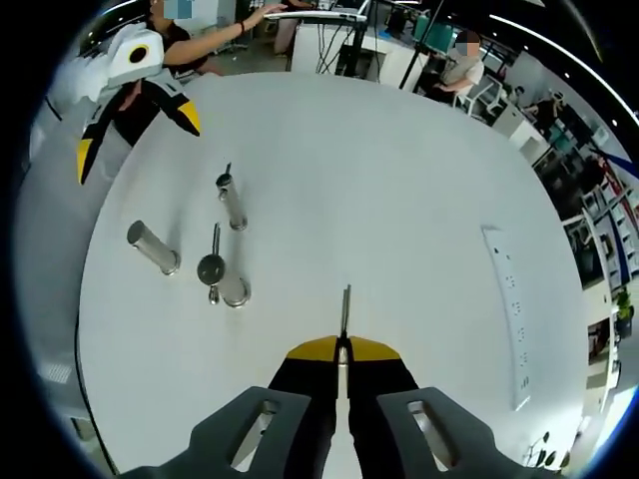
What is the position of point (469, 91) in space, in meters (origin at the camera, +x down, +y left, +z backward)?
(-1.535, -1.381, -1.357)

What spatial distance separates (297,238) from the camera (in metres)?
0.200

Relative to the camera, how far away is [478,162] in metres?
0.356

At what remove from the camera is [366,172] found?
25.7 cm

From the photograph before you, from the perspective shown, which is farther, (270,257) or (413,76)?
(413,76)

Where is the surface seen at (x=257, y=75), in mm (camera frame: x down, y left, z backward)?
(-397, 174, -357)

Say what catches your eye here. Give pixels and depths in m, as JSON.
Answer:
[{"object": "thin cotter pin", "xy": [346, 312], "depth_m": 0.175}]

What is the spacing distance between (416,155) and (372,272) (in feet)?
0.726

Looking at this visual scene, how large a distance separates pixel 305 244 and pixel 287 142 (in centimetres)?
15.4

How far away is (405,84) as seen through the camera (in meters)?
1.481

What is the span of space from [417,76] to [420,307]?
218.8 centimetres

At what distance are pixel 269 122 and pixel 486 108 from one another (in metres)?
3.431

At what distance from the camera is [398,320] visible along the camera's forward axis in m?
0.183

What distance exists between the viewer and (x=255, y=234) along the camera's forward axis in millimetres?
194

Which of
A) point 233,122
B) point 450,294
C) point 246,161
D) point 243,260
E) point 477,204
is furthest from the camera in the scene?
point 477,204

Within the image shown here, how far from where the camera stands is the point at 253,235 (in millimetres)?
193

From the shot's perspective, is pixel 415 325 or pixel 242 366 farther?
pixel 415 325

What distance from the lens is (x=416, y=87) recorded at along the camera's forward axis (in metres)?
1.565
